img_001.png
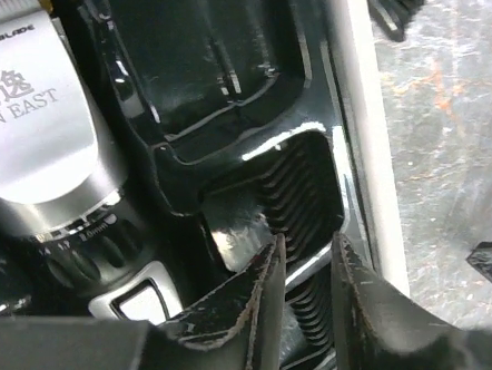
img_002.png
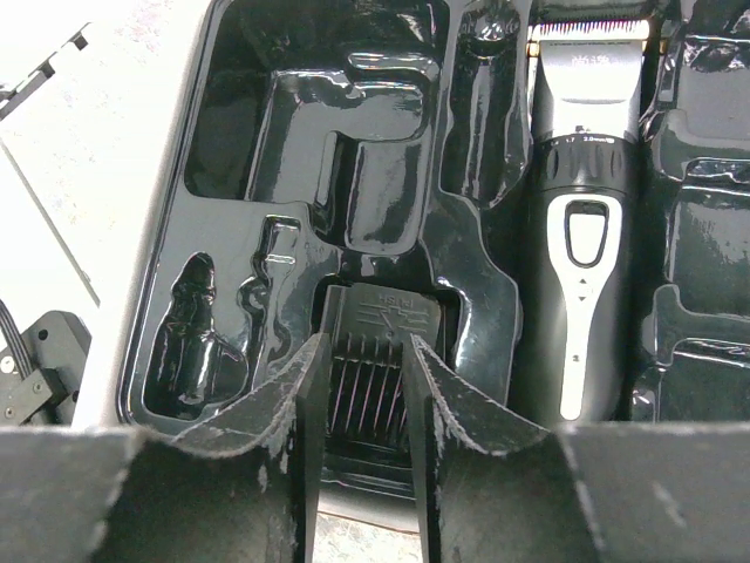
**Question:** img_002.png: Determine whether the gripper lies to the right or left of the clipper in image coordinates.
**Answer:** Left

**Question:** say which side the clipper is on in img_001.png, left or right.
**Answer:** Left

